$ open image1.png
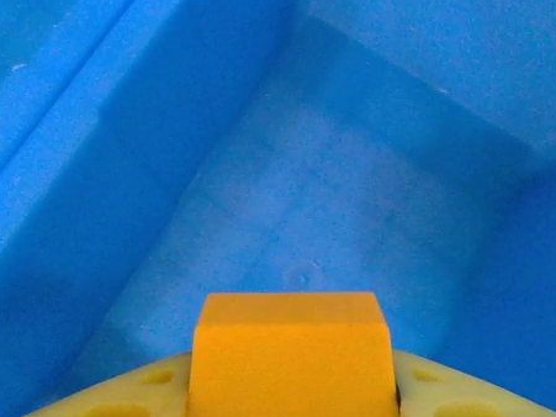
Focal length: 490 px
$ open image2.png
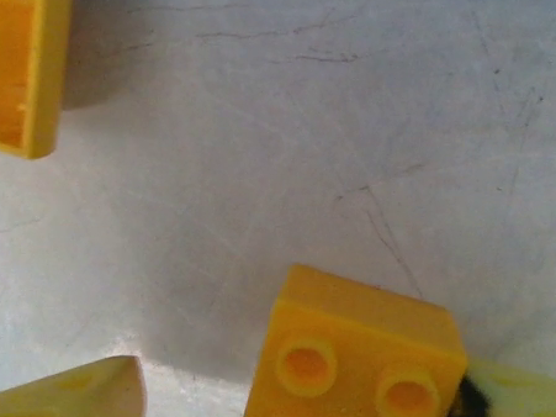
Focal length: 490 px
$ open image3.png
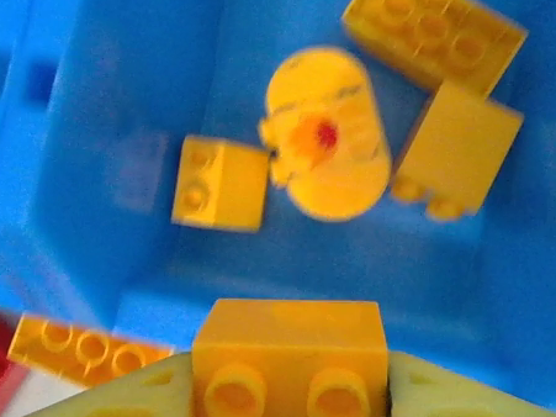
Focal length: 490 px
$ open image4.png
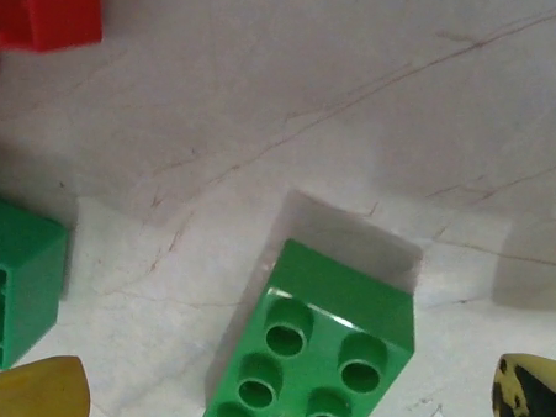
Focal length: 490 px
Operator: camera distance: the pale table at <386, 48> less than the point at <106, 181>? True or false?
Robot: True.
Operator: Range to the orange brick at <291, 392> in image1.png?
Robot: 7.4 cm.
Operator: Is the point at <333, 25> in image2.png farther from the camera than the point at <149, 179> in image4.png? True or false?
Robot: False.
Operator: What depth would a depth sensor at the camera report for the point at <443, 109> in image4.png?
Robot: 9.1 cm.
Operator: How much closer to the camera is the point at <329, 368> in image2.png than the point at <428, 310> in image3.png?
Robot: 12.5 cm.
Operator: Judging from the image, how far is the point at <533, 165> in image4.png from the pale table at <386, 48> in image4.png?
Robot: 3.6 cm.
